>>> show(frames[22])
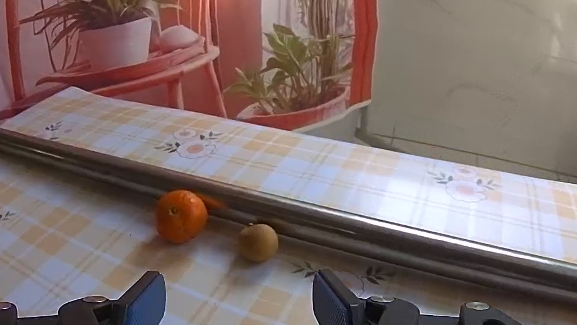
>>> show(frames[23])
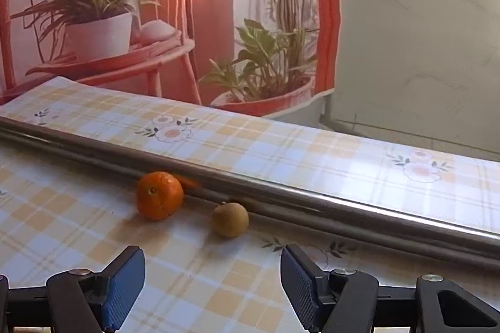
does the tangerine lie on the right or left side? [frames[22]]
left
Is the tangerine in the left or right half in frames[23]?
left
